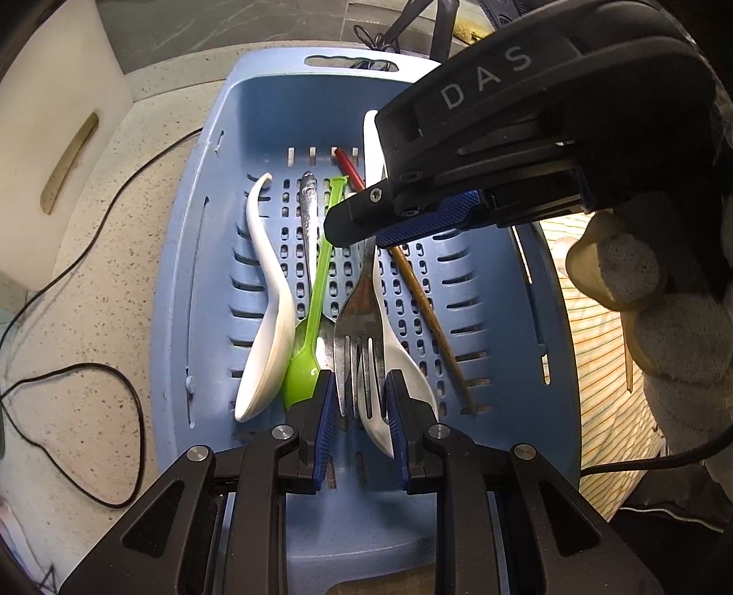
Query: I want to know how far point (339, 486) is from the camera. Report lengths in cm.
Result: 13.3 centimeters
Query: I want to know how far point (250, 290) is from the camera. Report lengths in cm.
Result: 16.8 centimeters
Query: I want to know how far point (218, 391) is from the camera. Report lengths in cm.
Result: 11.8 centimeters
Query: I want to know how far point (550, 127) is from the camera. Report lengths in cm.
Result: 4.5 centimeters
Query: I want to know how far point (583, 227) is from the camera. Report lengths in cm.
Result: 23.3 centimeters
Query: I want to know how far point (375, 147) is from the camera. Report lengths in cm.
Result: 15.2 centimeters
